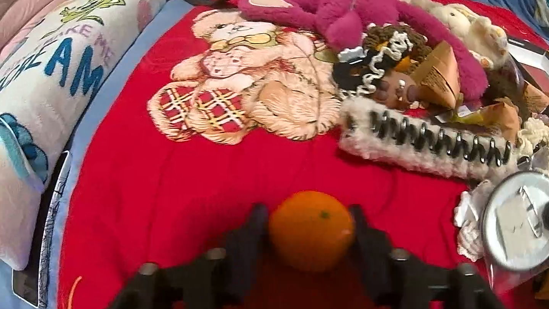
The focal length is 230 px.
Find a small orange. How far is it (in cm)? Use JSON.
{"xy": [310, 230], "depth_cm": 9.1}
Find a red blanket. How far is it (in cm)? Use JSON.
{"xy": [229, 184], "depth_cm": 12.9}
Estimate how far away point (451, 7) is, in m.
0.203
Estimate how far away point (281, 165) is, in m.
0.138
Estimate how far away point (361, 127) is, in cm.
12.0
